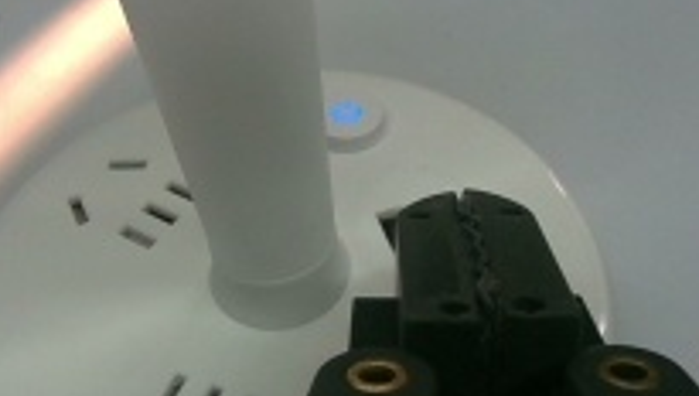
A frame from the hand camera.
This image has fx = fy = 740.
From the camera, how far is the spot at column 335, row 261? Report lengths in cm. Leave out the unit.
12.4
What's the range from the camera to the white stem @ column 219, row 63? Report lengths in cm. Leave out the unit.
8.7
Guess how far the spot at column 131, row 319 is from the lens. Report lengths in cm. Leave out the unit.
12.4
